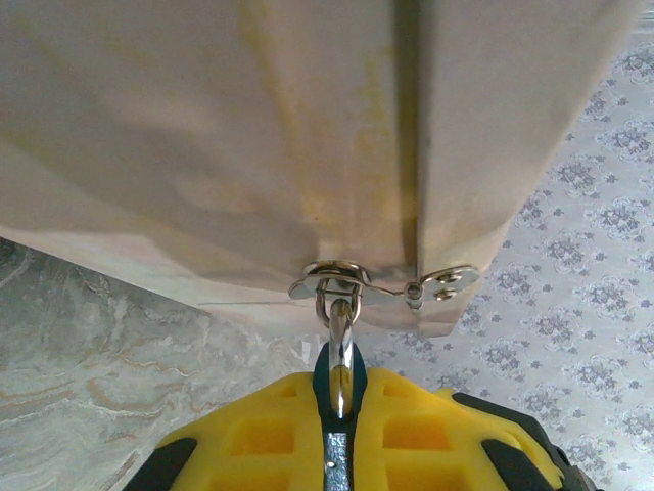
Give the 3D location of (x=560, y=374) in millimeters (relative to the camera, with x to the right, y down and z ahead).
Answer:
(338, 190, 587)

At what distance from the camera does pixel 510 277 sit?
24.27 inches

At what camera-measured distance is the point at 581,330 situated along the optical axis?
0.585 m

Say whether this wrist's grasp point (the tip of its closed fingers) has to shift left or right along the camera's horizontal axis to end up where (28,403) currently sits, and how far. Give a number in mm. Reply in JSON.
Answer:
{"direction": "left", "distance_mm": 94}

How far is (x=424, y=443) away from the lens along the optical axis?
68 millimetres

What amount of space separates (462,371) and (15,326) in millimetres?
614

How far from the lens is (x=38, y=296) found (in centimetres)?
11.9

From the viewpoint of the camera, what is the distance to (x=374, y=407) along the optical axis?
73 millimetres

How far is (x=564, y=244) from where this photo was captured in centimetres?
60.0

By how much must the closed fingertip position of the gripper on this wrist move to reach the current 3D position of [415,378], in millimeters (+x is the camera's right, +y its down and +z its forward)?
(132, 178, 548)

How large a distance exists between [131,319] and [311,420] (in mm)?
117

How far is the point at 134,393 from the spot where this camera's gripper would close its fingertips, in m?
0.113

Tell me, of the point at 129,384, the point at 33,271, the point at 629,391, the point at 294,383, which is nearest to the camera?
the point at 294,383

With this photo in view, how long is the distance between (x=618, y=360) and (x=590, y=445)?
128 millimetres

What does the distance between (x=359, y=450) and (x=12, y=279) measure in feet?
0.356

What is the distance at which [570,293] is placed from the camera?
0.593 meters

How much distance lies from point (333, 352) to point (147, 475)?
0.037 meters

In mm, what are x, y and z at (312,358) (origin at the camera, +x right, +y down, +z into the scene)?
(-20, 116, 415)

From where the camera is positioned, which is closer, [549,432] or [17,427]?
[17,427]

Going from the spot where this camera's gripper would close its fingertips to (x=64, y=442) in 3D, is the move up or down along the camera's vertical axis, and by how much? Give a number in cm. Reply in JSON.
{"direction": "down", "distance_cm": 3.2}

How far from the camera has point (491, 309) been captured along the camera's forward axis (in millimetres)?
620

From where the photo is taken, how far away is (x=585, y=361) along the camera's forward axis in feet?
1.904

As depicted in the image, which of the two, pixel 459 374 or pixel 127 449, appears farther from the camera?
pixel 459 374

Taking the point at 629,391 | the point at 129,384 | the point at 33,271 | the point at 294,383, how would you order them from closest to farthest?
the point at 294,383 < the point at 33,271 < the point at 129,384 < the point at 629,391

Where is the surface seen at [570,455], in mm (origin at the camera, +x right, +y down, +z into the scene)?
(346, 303, 574)

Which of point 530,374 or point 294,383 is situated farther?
point 530,374

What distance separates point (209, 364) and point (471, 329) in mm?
500
